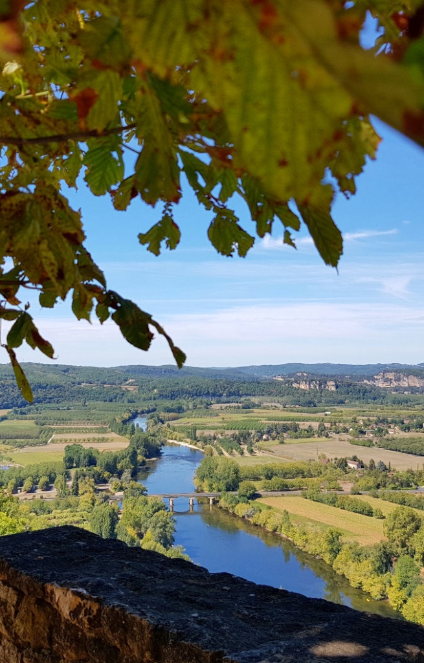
The image puts the sunlit leaf at (20, 377) at a depth of 108 cm.
Relative to the camera, the green leaf at (156, 154) sits at a depth of 105 cm.
The direct distance between the green leaf at (156, 154) and the sunlit leaf at (20, 377) works out to 34 cm.
